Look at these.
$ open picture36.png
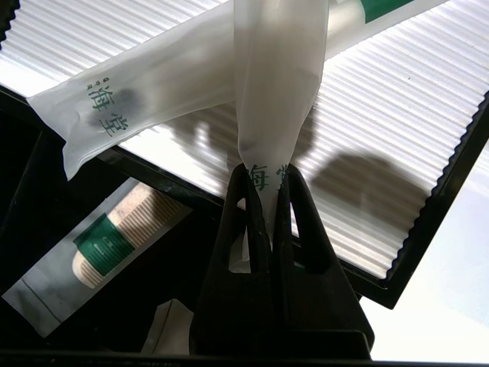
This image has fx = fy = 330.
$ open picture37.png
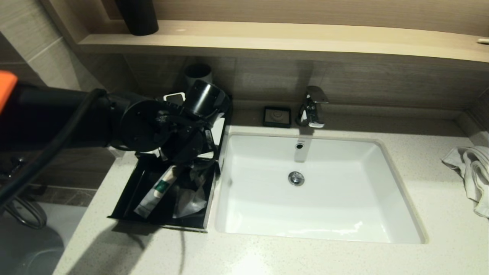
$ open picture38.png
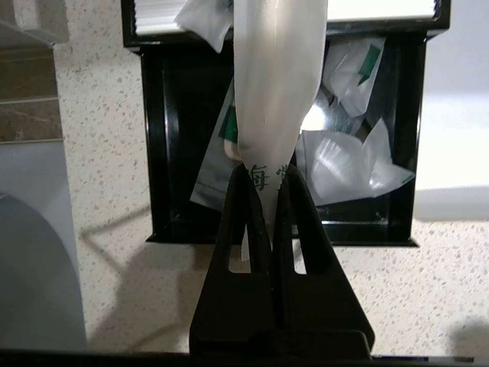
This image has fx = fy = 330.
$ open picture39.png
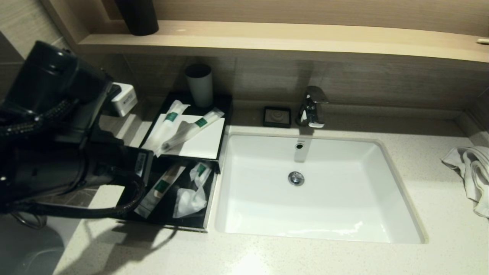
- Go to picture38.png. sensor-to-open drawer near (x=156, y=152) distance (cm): 27.1
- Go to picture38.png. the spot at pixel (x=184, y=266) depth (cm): 32.2
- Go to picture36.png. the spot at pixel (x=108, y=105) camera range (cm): 12.6
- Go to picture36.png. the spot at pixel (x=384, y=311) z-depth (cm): 33.3
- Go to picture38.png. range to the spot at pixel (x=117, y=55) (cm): 30.1
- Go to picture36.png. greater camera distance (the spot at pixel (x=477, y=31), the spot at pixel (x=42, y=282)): spot at pixel (x=42, y=282)
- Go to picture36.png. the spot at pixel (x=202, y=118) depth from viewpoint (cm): 14.1
